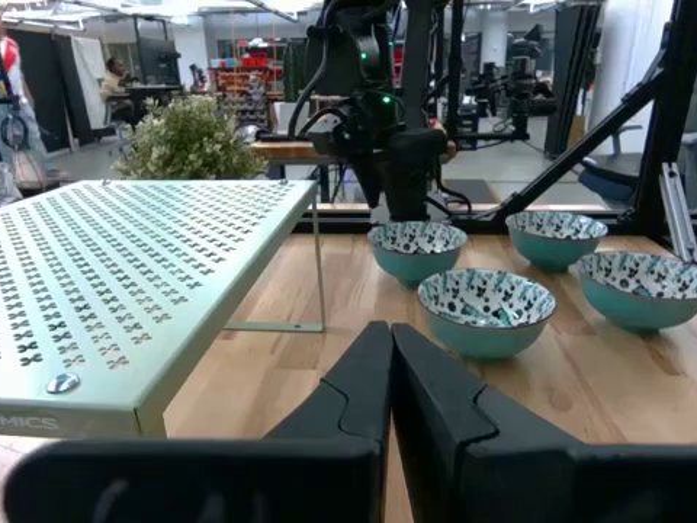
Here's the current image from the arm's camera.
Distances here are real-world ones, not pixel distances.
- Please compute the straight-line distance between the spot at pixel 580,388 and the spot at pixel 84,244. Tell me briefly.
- It comes to 38.2cm.
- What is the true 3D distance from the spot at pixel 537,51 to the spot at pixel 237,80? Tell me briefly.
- It comes to 215.1cm.
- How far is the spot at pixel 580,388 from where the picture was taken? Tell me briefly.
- Roughly 38.5cm from the viewpoint.
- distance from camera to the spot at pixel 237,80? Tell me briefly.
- Roughly 313.2cm.
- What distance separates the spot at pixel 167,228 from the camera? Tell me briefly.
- 30.9cm from the camera.
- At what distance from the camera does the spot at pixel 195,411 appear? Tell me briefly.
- Approximately 37.2cm.
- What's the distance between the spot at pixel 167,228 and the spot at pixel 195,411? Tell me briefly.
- ~15.4cm
